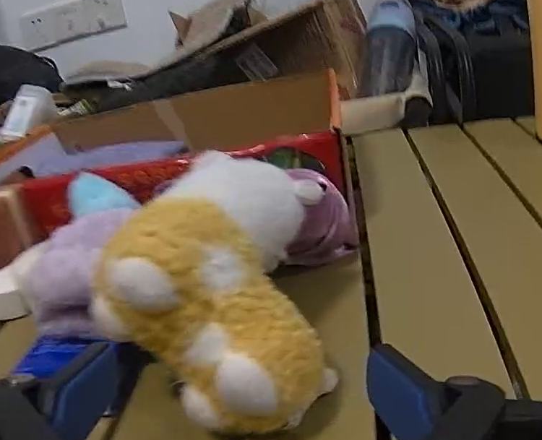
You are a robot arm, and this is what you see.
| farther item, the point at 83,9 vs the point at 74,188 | The point at 83,9 |
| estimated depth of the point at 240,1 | 30.6 inches |
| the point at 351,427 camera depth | 7.8 inches |
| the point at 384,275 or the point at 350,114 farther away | The point at 350,114 |
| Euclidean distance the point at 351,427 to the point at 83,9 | 43.6 inches |
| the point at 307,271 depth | 12.4 inches |
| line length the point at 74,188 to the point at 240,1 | 22.8 inches |
